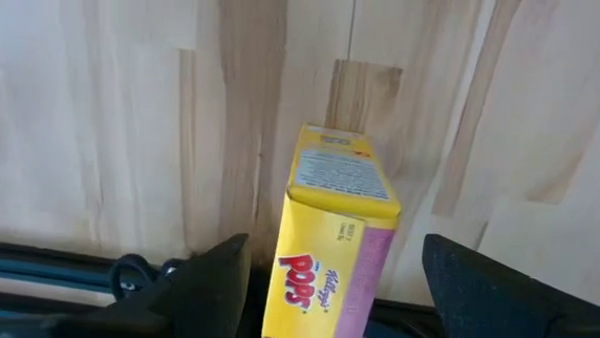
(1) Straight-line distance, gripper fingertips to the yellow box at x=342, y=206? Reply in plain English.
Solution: The yellow box at x=342, y=206 is located 0.02 m from the end effector's fingertips.
